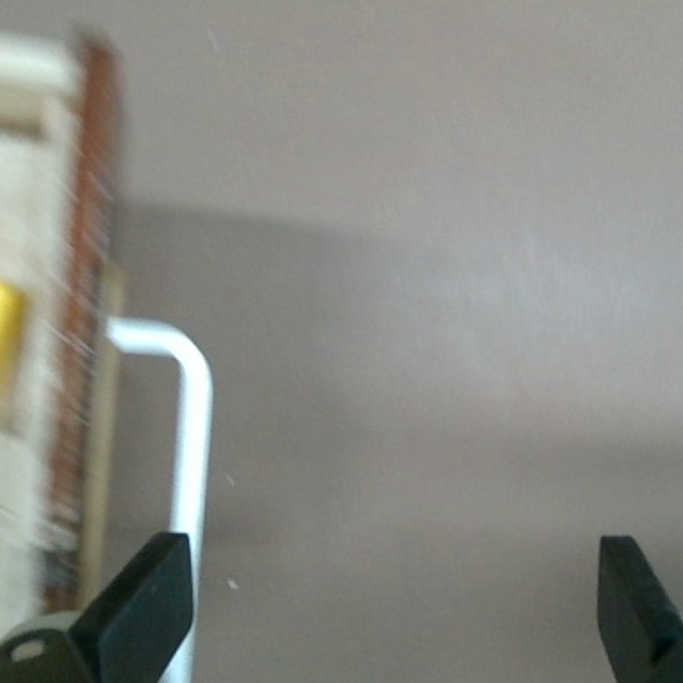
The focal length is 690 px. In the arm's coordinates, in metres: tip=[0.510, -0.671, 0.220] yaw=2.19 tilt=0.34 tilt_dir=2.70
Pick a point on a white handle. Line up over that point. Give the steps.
White handle: pixel (193, 409)
Spot straight below the gripper: (300, 457)
Offset right in the picture ≈ -0.055 m
Offset up in the picture ≈ 0.027 m
Picture right, in the arm's axes = (cos(yaw), sin(yaw)) = (cos(2.19), sin(2.19)) = (-0.580, 0.814)
Picture up, in the arm's axes = (-sin(yaw), cos(yaw)) = (-0.814, -0.580)
Move = offset right × picture right + offset up × picture up = -0.055 × (-0.580, 0.814) + 0.027 × (-0.814, -0.580) = (0.010, -0.060) m
Goal = tip + move = (0.510, -0.671) + (0.010, -0.060) = (0.520, -0.731) m
Length of the move = √(0.010² + (-0.060)²) = 0.061 m
Lined up to begin with (within 0.02 m)? 0.061 ≥ 0.02, so no
